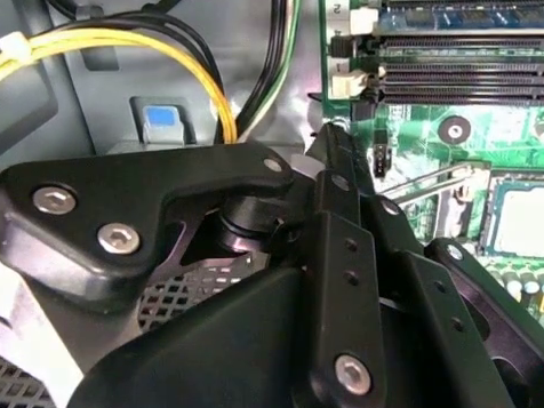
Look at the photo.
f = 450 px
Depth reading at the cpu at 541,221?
0.171 m.
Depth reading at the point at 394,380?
0.075 m.
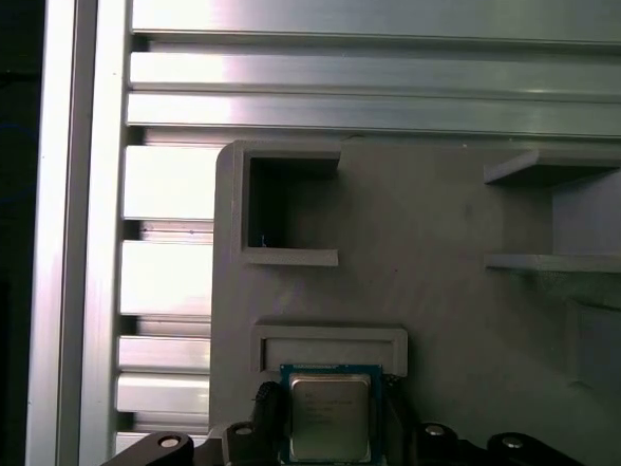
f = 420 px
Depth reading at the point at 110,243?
0.174 m.
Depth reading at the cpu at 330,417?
0.146 m.
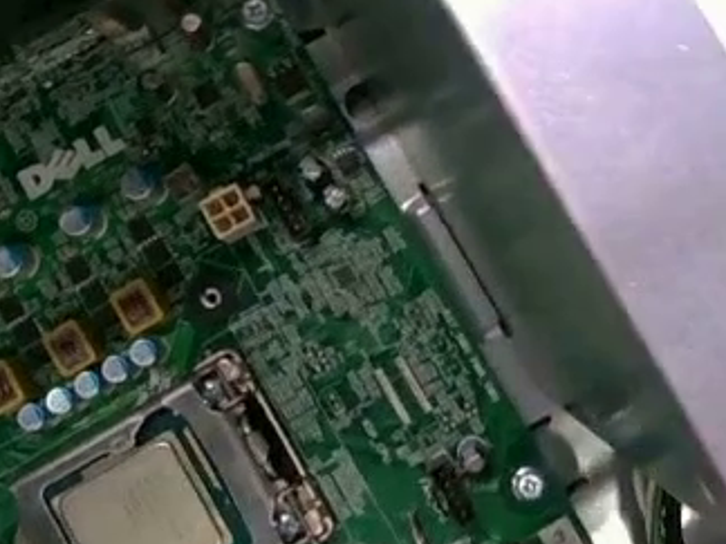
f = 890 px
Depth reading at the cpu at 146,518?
0.212 m.
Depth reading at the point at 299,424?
0.216 m.
